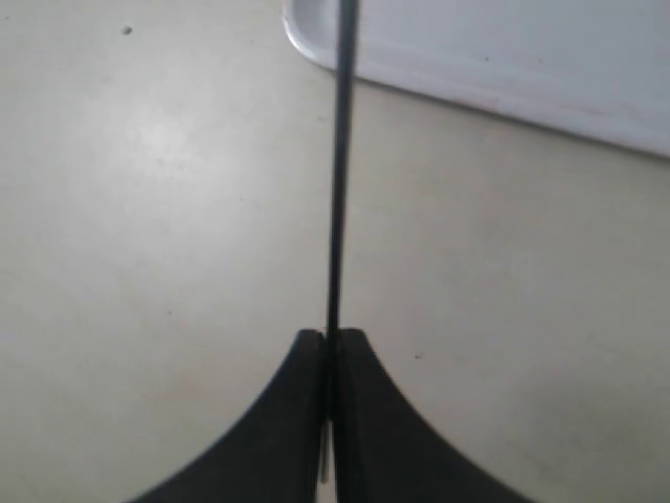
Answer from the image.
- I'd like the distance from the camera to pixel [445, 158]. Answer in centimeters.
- 20.0cm
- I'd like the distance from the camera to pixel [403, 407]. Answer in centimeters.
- 8.4cm
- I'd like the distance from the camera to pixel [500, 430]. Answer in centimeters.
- 18.0cm
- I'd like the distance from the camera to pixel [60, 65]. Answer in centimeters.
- 28.7cm
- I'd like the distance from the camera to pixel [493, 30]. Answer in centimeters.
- 19.9cm
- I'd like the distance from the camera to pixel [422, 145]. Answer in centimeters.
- 20.4cm
